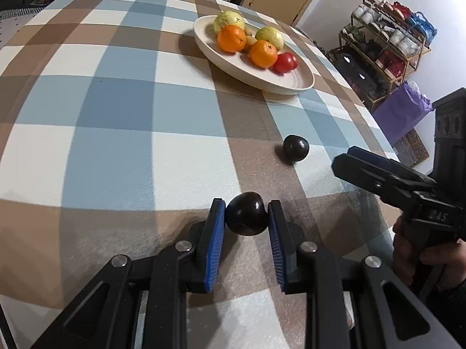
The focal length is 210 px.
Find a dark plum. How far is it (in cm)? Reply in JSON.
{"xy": [246, 214], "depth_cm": 12.4}
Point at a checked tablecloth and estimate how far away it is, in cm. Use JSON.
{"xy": [114, 113], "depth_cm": 17.2}
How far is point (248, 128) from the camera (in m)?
0.244
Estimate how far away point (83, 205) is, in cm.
11.6
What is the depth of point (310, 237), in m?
0.189
